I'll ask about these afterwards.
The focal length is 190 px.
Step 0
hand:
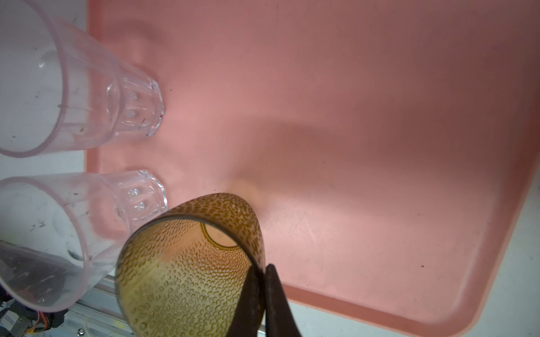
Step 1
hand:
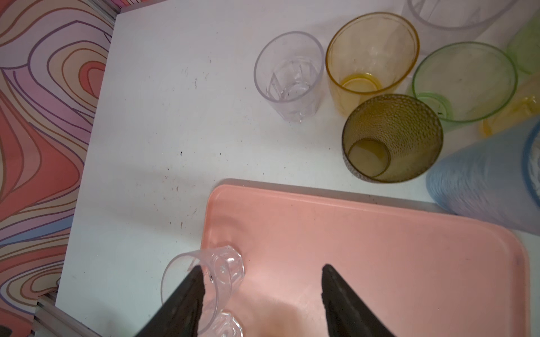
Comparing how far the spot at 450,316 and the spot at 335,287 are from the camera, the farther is the spot at 450,316.
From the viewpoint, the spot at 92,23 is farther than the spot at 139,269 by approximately 14 cm.
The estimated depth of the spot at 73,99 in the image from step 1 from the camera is 49 cm.
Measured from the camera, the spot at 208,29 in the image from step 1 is 40 cm away.
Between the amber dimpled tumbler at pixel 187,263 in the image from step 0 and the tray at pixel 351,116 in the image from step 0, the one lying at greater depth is the tray.
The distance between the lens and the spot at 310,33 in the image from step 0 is 16 cm.
